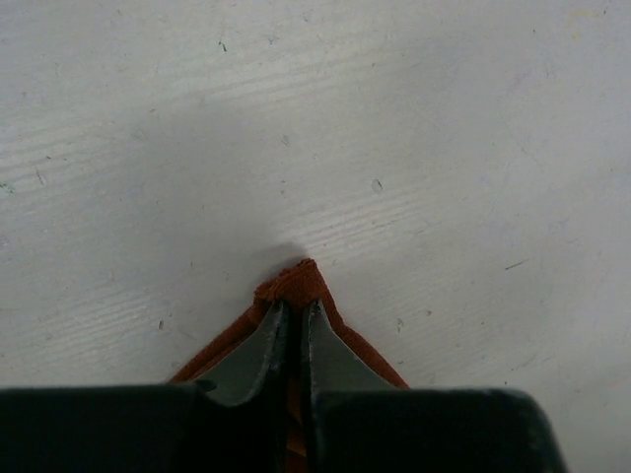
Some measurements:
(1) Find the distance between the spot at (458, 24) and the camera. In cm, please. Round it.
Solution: It's roughly 15 cm from the lens.
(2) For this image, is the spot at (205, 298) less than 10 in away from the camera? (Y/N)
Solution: Y
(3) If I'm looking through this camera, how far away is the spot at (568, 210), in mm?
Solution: 184 mm, roughly.
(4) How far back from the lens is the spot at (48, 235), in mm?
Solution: Approximately 130 mm.
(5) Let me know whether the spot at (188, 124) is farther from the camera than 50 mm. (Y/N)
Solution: Y
